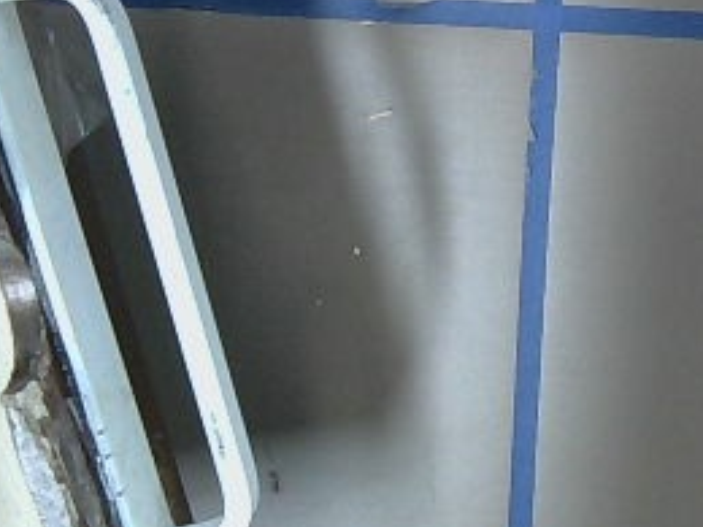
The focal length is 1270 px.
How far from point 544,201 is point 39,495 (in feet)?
0.738

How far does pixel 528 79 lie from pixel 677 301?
4.04 inches

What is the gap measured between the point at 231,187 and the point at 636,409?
0.180 m

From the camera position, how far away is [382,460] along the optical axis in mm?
515

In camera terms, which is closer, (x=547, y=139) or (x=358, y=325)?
(x=547, y=139)

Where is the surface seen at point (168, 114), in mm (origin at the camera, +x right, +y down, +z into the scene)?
(-68, -56, 493)

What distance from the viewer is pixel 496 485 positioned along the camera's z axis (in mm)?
509

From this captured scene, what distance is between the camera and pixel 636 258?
474mm

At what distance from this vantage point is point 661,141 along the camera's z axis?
1.512 ft

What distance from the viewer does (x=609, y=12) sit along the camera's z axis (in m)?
0.452

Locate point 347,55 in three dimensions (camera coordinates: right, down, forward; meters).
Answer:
(-0.001, -0.077, 0.474)

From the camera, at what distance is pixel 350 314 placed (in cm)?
50.1

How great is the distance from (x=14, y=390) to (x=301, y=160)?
0.190 meters

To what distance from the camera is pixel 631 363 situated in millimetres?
486

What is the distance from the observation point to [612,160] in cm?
46.6

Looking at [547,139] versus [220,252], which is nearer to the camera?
[547,139]

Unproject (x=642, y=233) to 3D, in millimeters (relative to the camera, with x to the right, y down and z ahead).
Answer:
(110, -11, 471)

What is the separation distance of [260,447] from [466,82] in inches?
6.71

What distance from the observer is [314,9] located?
1.548 feet

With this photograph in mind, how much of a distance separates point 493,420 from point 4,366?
0.195 meters
